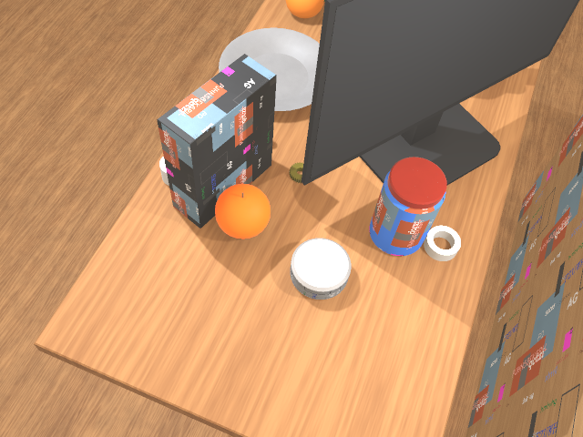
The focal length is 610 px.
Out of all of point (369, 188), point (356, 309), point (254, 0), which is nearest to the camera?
point (356, 309)

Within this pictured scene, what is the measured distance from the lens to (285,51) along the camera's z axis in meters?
1.115

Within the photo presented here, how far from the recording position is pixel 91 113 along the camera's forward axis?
1.916 meters

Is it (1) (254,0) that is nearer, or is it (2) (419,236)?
(2) (419,236)

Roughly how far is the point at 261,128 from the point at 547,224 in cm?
88.9

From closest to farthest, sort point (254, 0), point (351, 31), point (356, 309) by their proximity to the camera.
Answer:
point (351, 31)
point (356, 309)
point (254, 0)

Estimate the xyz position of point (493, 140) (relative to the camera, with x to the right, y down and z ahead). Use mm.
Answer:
(340, -131, 1029)

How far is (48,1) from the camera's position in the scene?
2.171 meters

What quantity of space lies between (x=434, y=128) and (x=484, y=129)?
0.300 ft

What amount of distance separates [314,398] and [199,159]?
343mm

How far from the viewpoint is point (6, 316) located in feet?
5.090

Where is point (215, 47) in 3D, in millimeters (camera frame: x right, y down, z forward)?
(-261, -587, 2102)

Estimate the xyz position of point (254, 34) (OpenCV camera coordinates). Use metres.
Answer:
(-0.067, -0.335, 1.111)

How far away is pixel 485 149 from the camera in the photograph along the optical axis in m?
1.018

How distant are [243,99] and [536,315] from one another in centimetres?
82.9

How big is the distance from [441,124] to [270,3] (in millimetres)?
422

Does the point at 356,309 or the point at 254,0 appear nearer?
the point at 356,309

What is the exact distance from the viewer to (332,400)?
793 millimetres

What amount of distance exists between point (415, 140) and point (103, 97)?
1266mm

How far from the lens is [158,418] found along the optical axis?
1.443 m

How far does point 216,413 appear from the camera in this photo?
0.775 m

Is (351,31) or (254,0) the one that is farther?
(254,0)

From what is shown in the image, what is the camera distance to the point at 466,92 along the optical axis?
958mm
